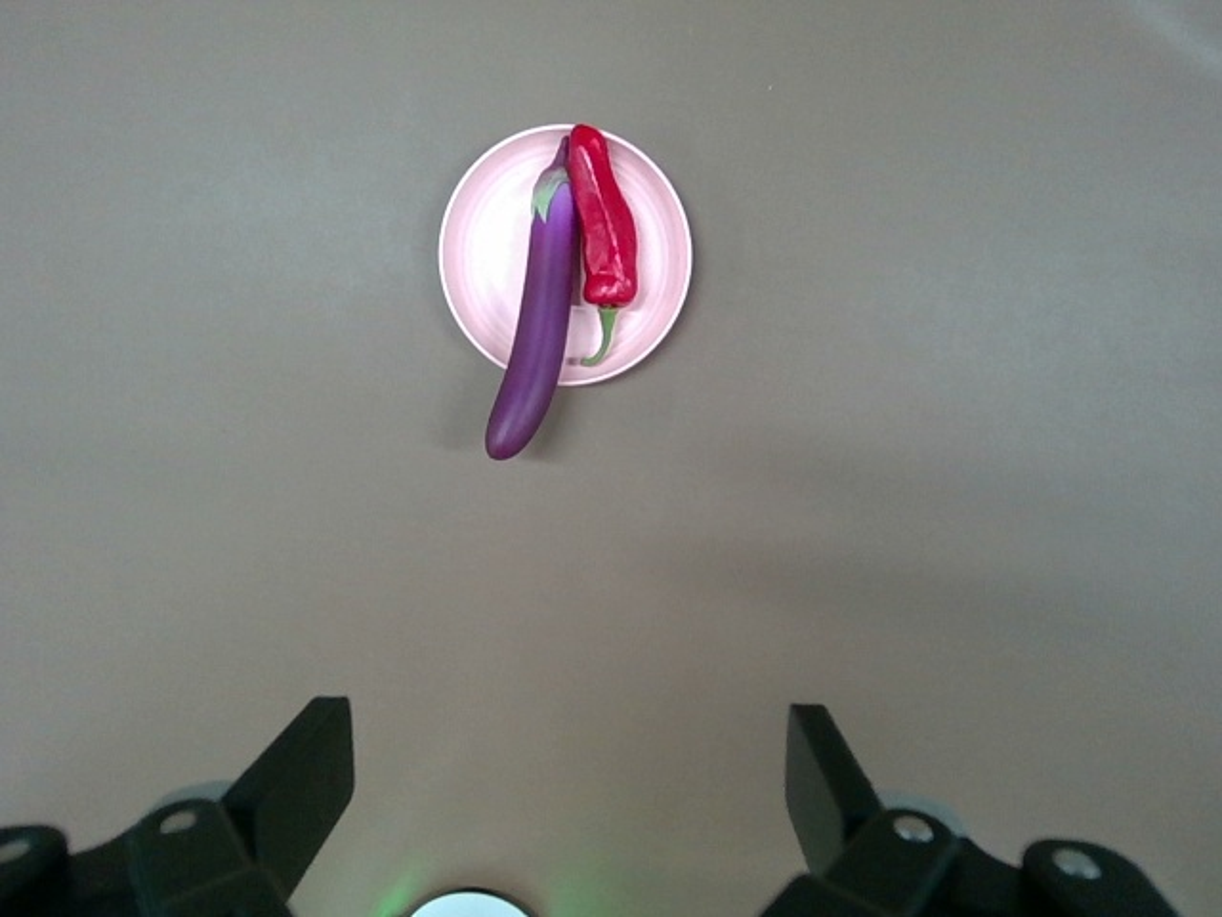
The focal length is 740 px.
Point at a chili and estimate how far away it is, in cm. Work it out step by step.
Position in the image: (604, 220)
Opposite edges: (598, 131), (611, 335)
Span in pixels = sqrt((611 - 598)^2 + (335 - 131)^2) = 204 px
True span ≈ 15.2 cm
Depth = focal length * true span / span in pixels = 740 * 15.2 / 204 = 55.1 cm
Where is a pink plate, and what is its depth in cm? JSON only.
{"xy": [474, 220], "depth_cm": 58.9}
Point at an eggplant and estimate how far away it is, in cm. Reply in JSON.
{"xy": [533, 342], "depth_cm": 55.6}
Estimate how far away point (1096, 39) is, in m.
0.577
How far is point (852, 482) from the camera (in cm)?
63.9
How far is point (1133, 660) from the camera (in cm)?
66.7
